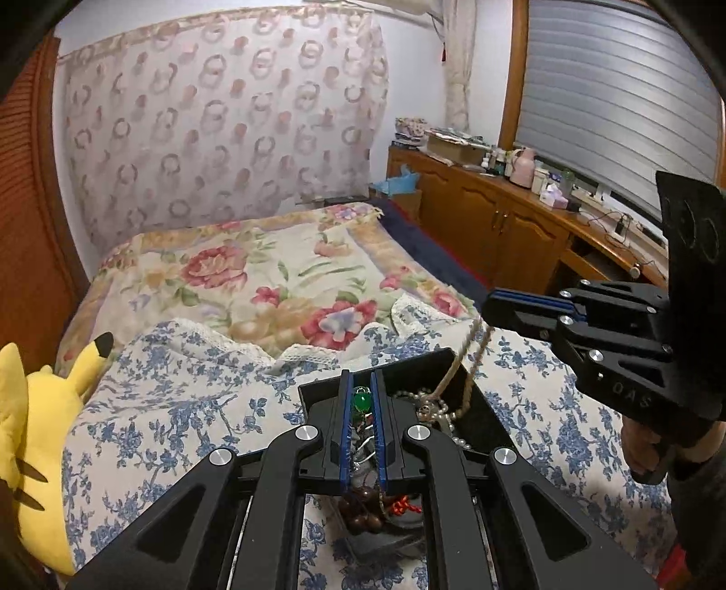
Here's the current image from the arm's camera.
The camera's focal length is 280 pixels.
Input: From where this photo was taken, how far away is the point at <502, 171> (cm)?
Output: The point at <502, 171> sits about 147.5 centimeters away.
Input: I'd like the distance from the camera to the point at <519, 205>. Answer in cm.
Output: Maybe 117.3 centimeters.
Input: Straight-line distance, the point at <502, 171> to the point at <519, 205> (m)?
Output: Just about 0.480 meters.
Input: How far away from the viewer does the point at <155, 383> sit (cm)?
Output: It's about 40.7 centimeters away.
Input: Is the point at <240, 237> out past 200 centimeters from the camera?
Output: No.
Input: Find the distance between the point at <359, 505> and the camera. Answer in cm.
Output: Roughly 16.0 centimeters.
